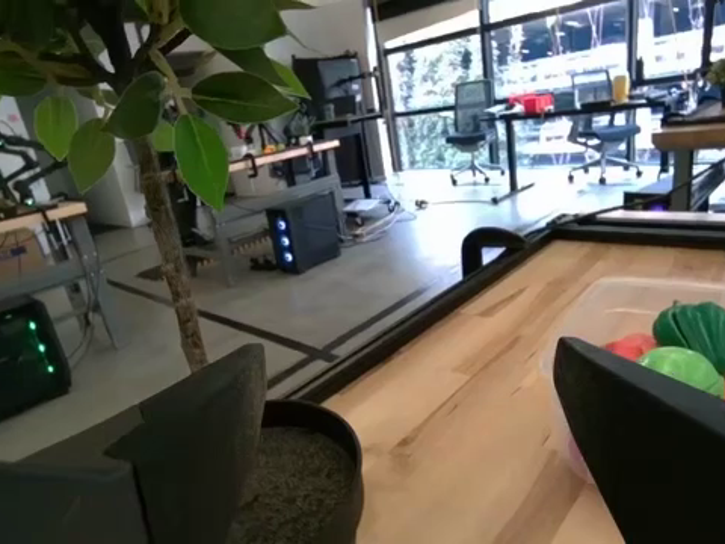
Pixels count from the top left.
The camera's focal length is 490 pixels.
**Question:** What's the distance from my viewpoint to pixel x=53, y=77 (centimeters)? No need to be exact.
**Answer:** Around 19 centimeters

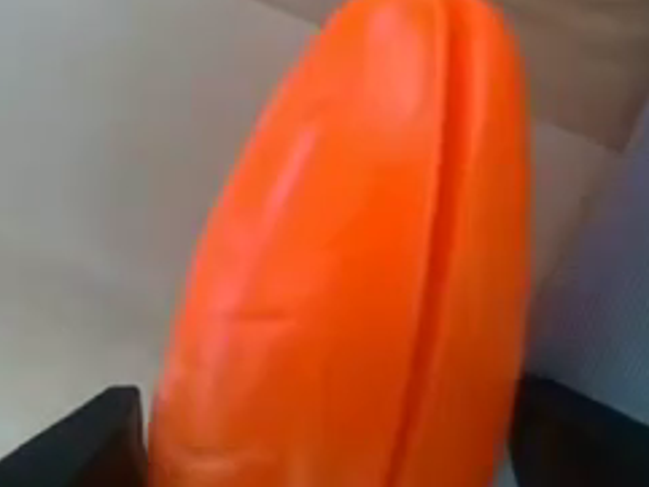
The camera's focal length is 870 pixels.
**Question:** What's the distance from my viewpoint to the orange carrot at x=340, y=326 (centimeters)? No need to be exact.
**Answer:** Around 8 centimeters

